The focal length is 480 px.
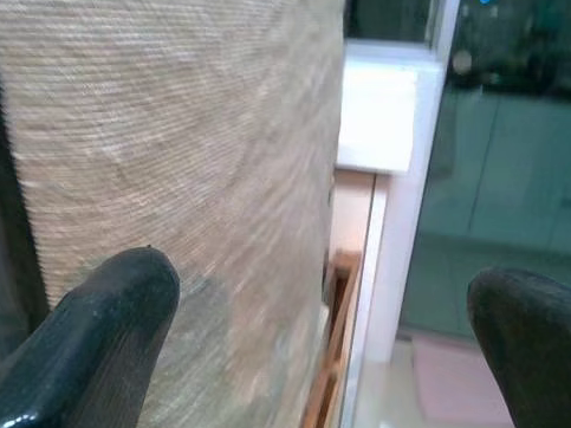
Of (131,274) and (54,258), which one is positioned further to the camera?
(54,258)

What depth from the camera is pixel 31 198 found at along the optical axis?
0.12m

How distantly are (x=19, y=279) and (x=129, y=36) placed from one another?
7.1cm

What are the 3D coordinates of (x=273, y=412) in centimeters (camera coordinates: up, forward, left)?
(-12.9, 30.6, 0.8)

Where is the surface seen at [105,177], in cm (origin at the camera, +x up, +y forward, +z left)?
(0.9, 12.6, 4.7)

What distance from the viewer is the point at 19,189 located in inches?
4.58

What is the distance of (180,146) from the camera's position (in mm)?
149

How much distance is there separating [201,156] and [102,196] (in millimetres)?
44

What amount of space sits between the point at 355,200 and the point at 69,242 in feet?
1.97

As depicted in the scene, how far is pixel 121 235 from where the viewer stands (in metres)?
0.13

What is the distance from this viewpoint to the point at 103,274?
84 mm

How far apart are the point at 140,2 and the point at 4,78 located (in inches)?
1.59

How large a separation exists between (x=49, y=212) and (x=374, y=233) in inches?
25.49

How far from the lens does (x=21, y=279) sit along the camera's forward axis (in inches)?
5.04

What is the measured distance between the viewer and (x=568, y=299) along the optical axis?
0.247 feet

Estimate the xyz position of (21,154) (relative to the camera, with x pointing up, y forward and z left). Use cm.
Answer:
(1.4, 11.4, 6.3)

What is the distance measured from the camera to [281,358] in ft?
1.00

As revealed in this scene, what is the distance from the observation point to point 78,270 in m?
0.13

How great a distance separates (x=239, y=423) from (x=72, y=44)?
19.8 centimetres

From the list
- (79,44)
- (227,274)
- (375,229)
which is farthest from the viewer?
(375,229)

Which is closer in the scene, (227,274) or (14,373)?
(14,373)

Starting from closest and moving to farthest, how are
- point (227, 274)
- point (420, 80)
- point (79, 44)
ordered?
1. point (79, 44)
2. point (227, 274)
3. point (420, 80)

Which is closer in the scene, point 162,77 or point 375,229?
point 162,77
